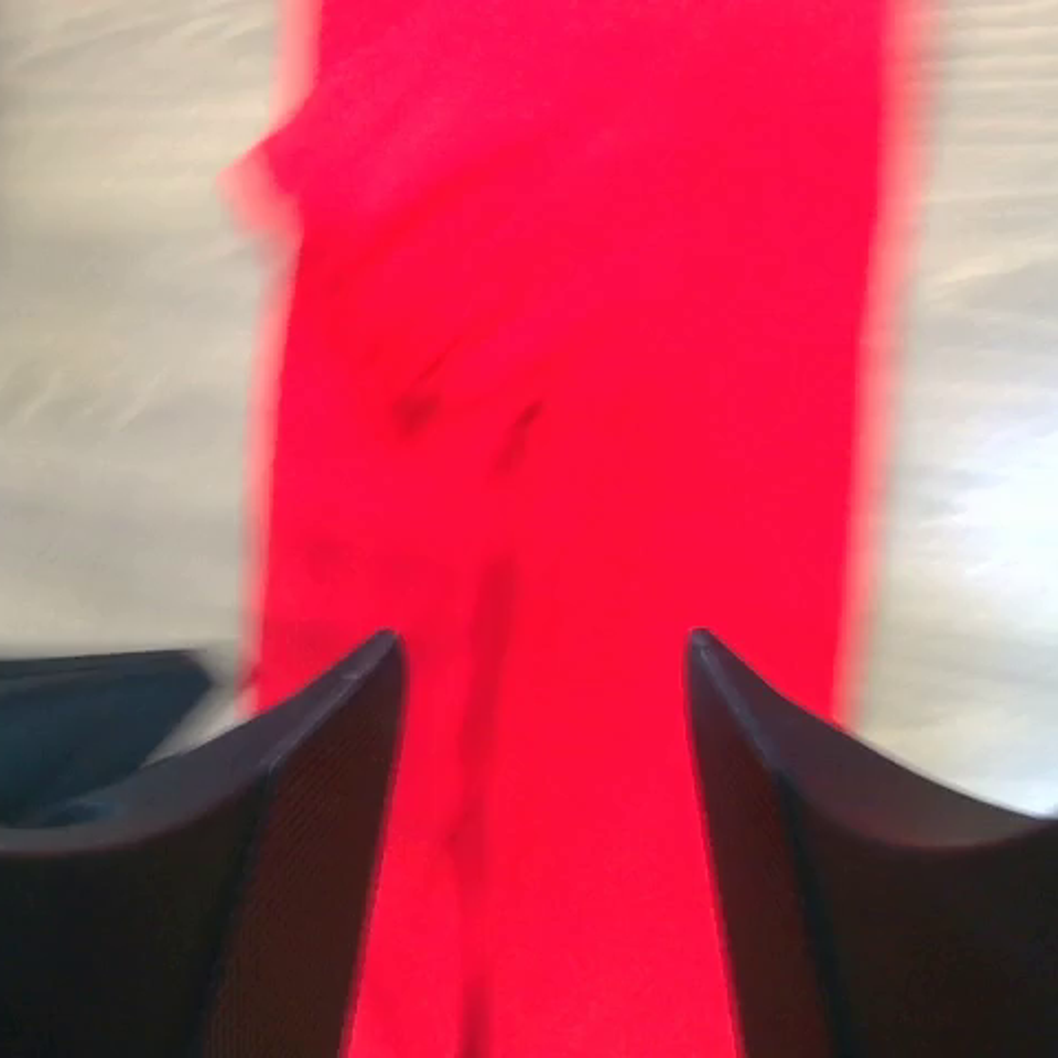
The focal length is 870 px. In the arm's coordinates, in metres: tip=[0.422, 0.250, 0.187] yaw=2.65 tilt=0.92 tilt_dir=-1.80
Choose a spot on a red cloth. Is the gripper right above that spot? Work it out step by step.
Red cloth: at (585, 219)
Where the gripper would land: (709, 590)
Offset right in the image ≈ -0.044 m
Offset up in the image ≈ 0.137 m
Image right, in the arm's axes = (cos(yaw), sin(yaw)) = (cos(2.65), sin(2.65)) = (-0.882, 0.472)
Image up, in the arm's axes = (-sin(yaw), cos(yaw)) = (-0.472, -0.882)
Move = offset right * image right + offset up * image up = -0.044 * (-0.882, 0.472) + 0.137 * (-0.472, -0.882) = (-0.026, -0.142) m
Goal = tip + move = (0.422, 0.250) + (-0.026, -0.142) = (0.396, 0.108) m
Length of the move = sqrt((-0.026)^2 + (-0.142)^2) = 0.144 m
Lined up (within 0.02 m)? 0.144 >= 0.02, so no
